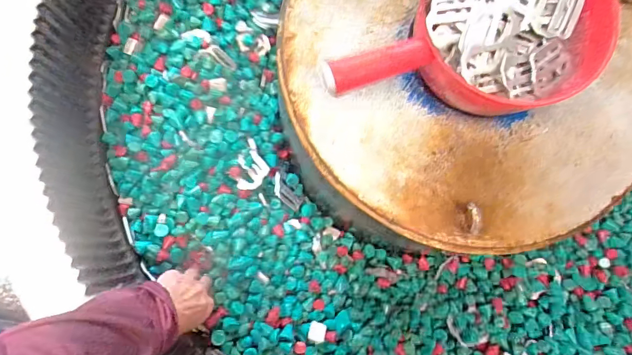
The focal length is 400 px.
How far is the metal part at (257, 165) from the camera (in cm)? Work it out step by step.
Opposite edges: (252, 138), (250, 190)
Real size ≈ 7.5 cm
Size in pixels = √((252 - 250)² + (190 - 138)²) = 52 px
Distance from the camera = focal length × real size / size in pixels = 400 × 7.5 / 52 = 57.7 cm
